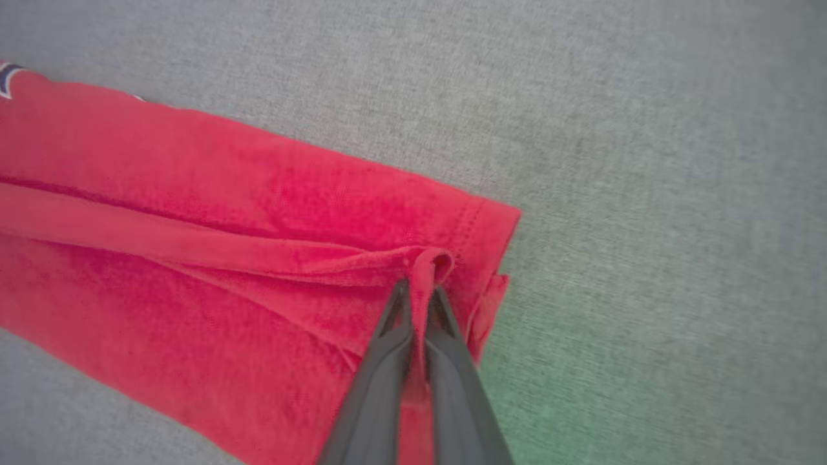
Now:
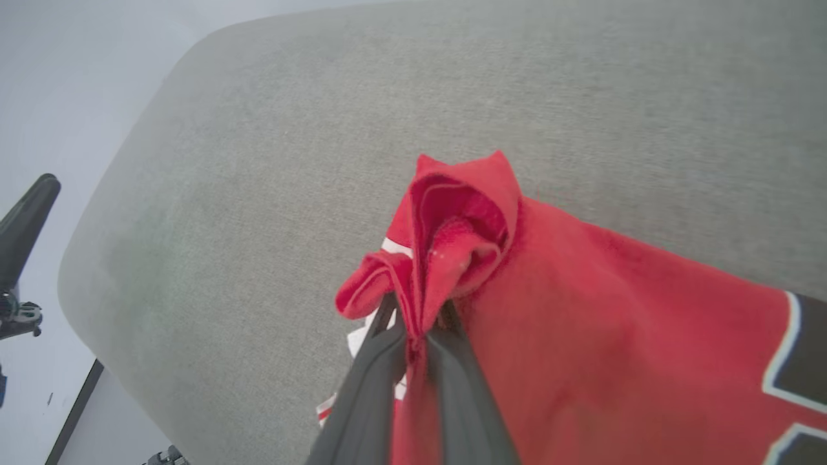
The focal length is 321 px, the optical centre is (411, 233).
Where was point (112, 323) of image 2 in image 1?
out of view
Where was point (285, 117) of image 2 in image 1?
out of view
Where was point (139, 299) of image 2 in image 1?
out of view
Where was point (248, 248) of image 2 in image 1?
out of view
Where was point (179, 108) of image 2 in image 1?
out of view
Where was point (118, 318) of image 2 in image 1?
out of view
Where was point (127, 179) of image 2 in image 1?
out of view
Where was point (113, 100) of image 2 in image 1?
out of view
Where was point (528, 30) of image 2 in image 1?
out of view
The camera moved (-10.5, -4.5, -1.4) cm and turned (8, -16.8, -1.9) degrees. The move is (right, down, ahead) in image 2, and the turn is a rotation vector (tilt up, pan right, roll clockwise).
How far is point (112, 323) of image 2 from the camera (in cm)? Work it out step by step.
Same point in image 1: out of view, so can't triangulate
Depth ≈ 31.7 cm
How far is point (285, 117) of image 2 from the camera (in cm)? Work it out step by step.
Same point in image 1: out of view, so can't triangulate
Depth ≈ 31.2 cm
